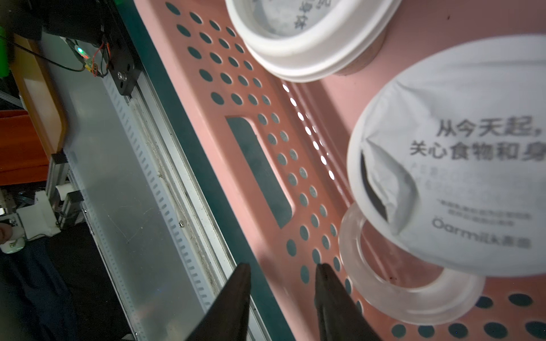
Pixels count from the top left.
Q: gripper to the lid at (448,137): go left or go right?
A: right
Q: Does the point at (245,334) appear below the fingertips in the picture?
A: yes
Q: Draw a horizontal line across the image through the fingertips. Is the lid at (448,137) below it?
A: no
